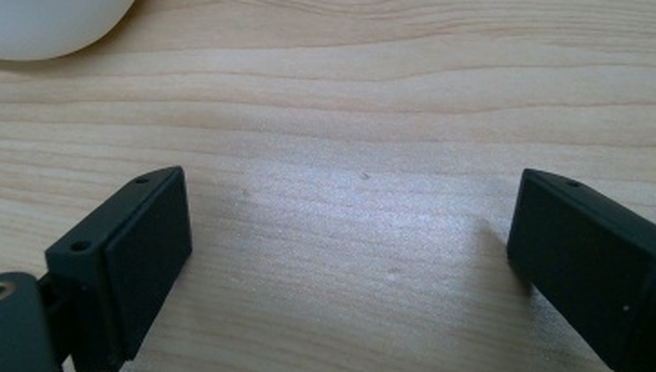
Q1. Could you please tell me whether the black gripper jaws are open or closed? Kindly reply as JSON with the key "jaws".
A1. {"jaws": "open"}

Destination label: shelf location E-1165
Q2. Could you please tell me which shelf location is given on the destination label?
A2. Shelf location E-1165

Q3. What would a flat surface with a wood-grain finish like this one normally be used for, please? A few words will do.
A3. Placing and working on things

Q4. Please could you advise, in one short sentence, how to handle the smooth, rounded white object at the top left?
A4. Approach it slowly and grip it gently but securely, as its smooth, curved surface may slip.

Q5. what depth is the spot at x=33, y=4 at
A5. About 100 mm

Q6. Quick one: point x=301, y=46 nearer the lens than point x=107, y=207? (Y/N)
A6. N

